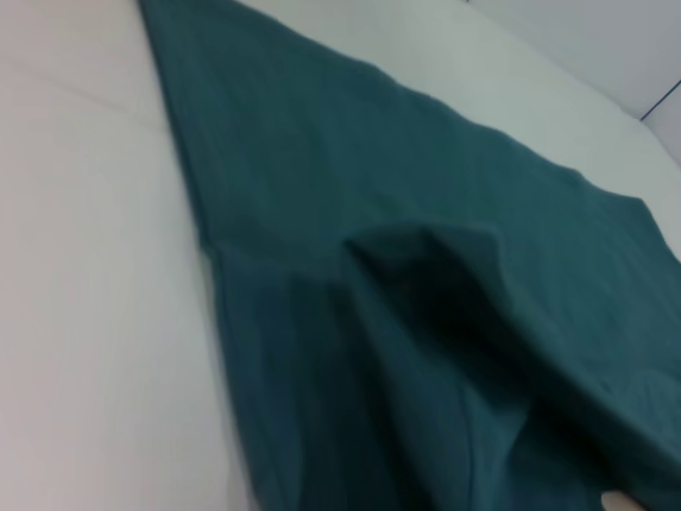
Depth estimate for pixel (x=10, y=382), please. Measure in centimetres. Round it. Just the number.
19
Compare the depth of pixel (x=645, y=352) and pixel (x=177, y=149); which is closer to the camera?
pixel (x=177, y=149)
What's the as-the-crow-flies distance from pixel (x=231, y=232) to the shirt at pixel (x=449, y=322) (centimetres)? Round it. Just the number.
10
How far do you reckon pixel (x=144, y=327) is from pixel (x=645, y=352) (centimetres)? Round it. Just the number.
35
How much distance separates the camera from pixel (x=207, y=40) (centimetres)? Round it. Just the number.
39
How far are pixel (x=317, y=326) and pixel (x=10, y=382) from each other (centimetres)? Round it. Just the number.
12
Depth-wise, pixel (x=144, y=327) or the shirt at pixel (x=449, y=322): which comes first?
pixel (x=144, y=327)
